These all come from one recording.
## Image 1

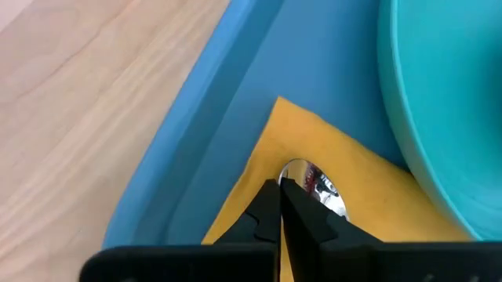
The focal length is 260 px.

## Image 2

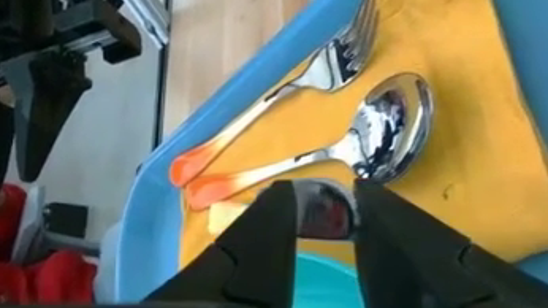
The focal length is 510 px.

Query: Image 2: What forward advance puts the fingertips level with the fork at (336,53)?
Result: 13 cm
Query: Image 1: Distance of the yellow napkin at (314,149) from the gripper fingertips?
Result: 3 cm
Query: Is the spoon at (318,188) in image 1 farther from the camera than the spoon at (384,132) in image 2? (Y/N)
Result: N
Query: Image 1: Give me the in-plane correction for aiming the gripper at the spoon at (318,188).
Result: 2 cm right and 0 cm down
